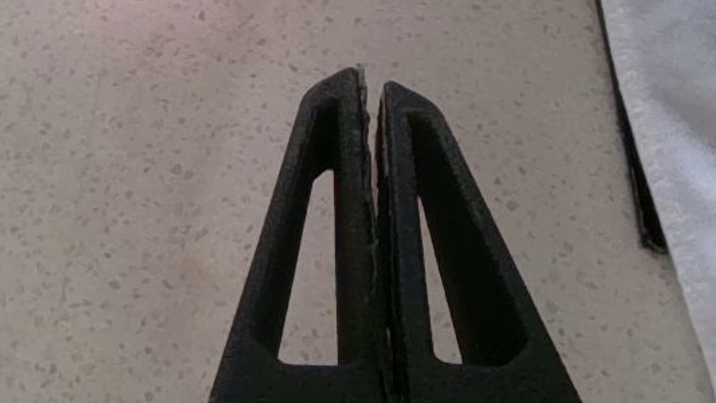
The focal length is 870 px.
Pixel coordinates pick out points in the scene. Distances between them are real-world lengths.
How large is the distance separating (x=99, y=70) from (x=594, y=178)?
0.199 metres

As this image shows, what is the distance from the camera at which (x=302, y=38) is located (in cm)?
36.3

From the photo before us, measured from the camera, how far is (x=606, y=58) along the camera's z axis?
1.221ft

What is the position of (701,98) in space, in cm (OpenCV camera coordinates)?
(13.3, -4.1, 35.3)

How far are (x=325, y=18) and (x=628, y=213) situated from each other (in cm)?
14.4

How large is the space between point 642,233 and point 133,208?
18.6 centimetres

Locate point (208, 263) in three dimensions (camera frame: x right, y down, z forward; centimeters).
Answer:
(-5.4, 2.2, 31.2)

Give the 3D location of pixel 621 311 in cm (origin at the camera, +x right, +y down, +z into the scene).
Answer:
(9.1, 3.8, 31.8)

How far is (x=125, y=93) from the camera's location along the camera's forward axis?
343 millimetres

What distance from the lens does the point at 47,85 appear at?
1.118 ft

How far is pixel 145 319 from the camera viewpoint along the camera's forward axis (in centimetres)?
30.0

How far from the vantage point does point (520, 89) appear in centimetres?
36.1

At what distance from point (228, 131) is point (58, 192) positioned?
0.224ft

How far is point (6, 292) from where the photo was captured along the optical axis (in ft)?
0.986

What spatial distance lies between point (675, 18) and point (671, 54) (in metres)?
0.020

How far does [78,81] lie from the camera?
0.344 metres

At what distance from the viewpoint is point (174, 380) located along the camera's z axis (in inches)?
11.50
